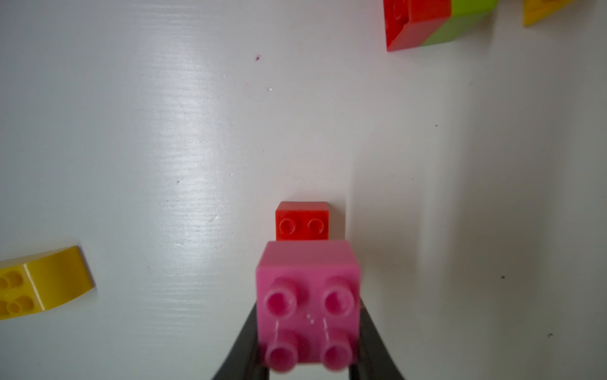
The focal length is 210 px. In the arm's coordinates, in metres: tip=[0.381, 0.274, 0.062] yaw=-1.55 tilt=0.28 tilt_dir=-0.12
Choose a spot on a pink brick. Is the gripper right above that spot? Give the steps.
Pink brick: pixel (308, 280)
Where the gripper would land: (307, 309)
Error right in the picture ≈ -0.001 m
Error up in the picture ≈ 0.030 m
Picture right, in the arm's axes = (cos(yaw), sin(yaw)) = (cos(-1.55), sin(-1.55)) = (0.021, -1.000)
Picture up, in the arm's axes = (-sin(yaw), cos(yaw)) = (1.000, 0.021)
Move = error right · picture right + error up · picture up = -0.001 · (0.021, -1.000) + 0.030 · (1.000, 0.021) = (0.030, 0.002) m
Goal = tip + move = (0.381, 0.274) + (0.030, 0.002) = (0.411, 0.276) m
Distance to move = √(0.030² + 0.002²) = 0.030 m
Lined up (within 0.02 m)? 0.030 ≥ 0.02, so no
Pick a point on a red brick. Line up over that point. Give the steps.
Red brick: pixel (302, 221)
Where the gripper would land: (307, 309)
Error right in the picture ≈ -0.001 m
Error up in the picture ≈ 0.028 m
Picture right, in the arm's axes = (cos(yaw), sin(yaw)) = (cos(-1.55), sin(-1.55)) = (0.021, -1.000)
Picture up, in the arm's axes = (-sin(yaw), cos(yaw)) = (1.000, 0.021)
Move = error right · picture right + error up · picture up = -0.001 · (0.021, -1.000) + 0.028 · (1.000, 0.021) = (0.028, 0.002) m
Goal = tip + move = (0.381, 0.274) + (0.028, 0.002) = (0.409, 0.276) m
Distance to move = √(0.028² + 0.002²) = 0.028 m
Lined up before moving (within 0.02 m)? 0.028 ≥ 0.02, so no
